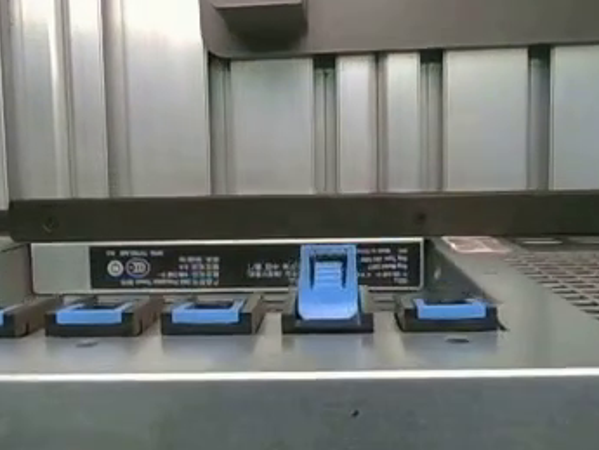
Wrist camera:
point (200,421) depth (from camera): 9.4 cm
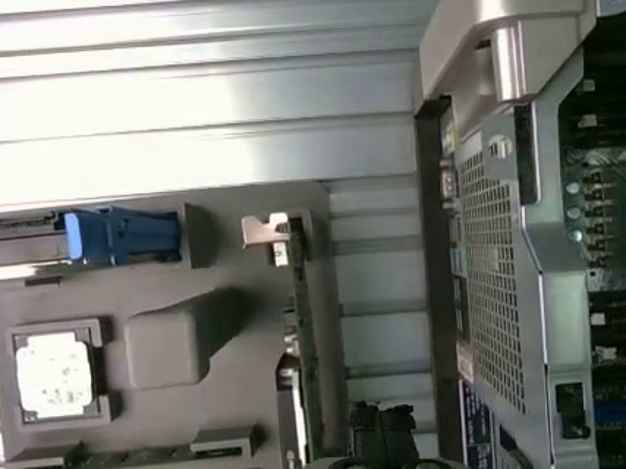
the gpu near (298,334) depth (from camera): 28.4 cm
